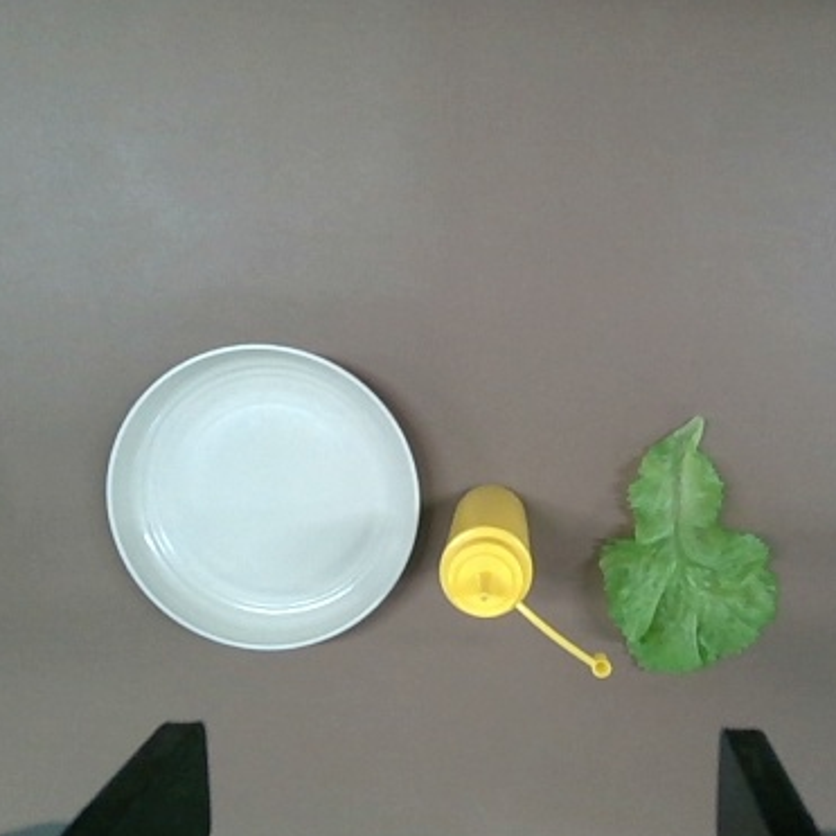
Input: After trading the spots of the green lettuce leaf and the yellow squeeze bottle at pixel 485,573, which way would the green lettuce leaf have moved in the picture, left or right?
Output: left
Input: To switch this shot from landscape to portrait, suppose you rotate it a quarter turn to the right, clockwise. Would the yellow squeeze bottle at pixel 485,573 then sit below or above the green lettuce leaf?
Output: above
